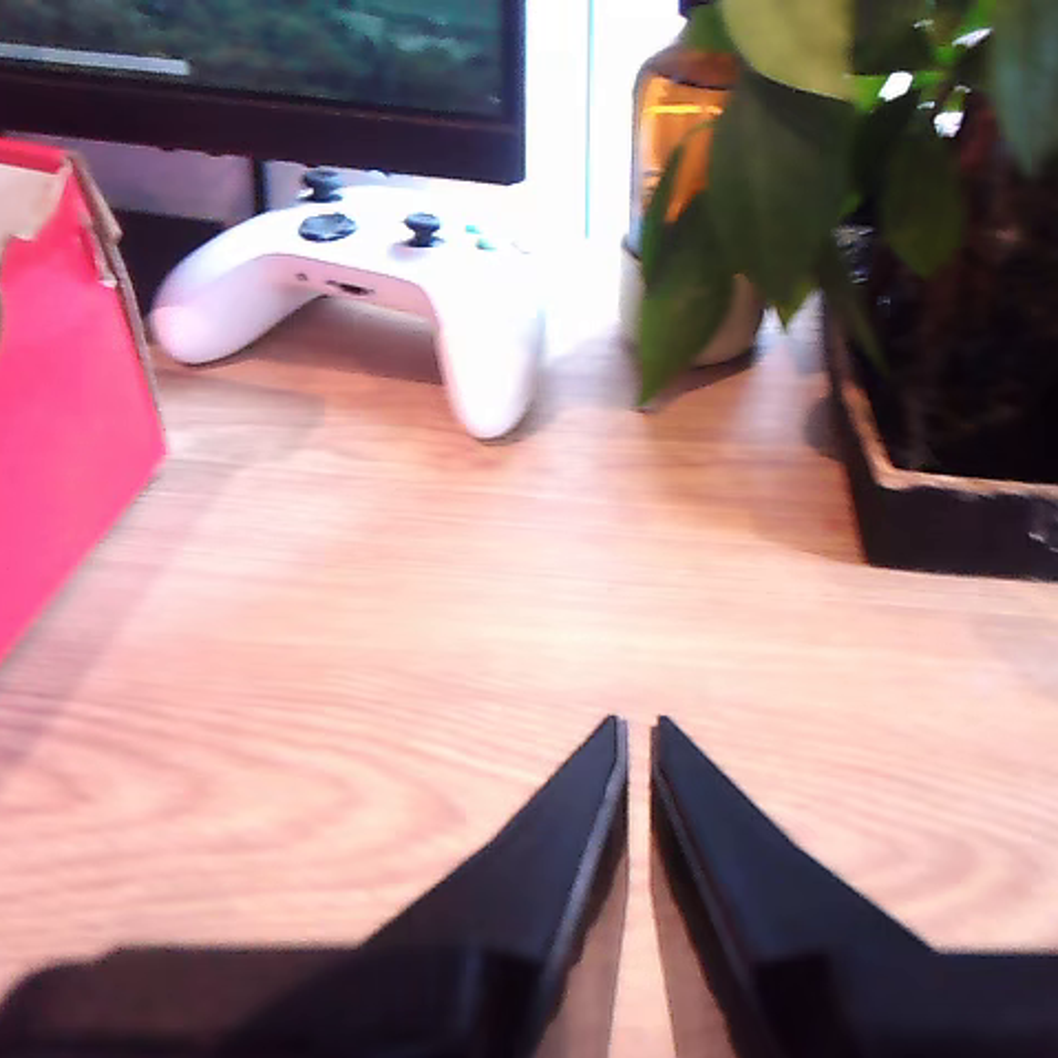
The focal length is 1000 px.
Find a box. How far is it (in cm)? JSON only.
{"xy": [36, 440], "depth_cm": 28.1}
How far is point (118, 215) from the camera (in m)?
0.475
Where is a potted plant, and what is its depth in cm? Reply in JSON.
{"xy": [1037, 199], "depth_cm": 32.1}
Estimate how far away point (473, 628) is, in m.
0.306
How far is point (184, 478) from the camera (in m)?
0.353
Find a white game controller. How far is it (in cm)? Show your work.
Location: (339, 244)
Edge pixels: (198, 251), (542, 339)
Size in pixels = sqrt((542 - 198)**2 + (339 - 251)**2) = 355 px
Actual size ~ 14.0 cm
Depth = focal length * actual size / size in pixels = 1000 * 14.0 / 355 = 39.4 cm
